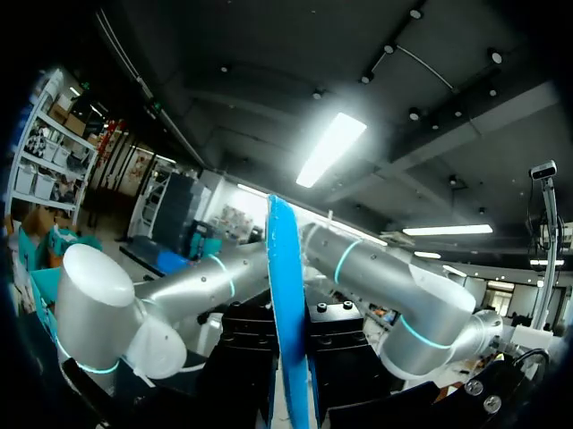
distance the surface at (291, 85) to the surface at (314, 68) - 0.5 m
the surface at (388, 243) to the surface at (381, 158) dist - 3.3 m
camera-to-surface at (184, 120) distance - 2.7 m
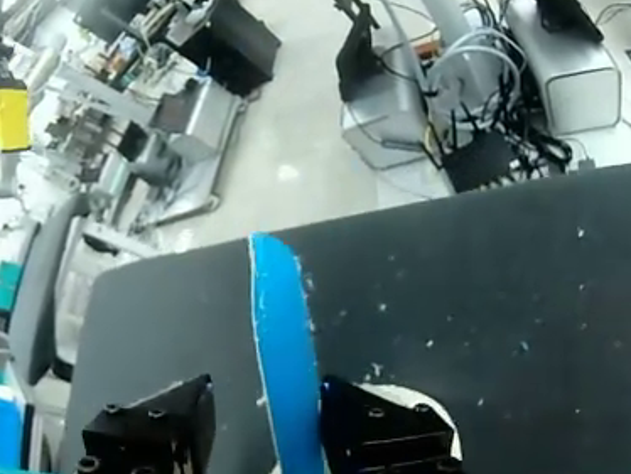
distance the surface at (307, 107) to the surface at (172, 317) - 1.5 m
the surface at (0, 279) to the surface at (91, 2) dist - 1.9 m
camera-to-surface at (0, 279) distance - 1.8 m
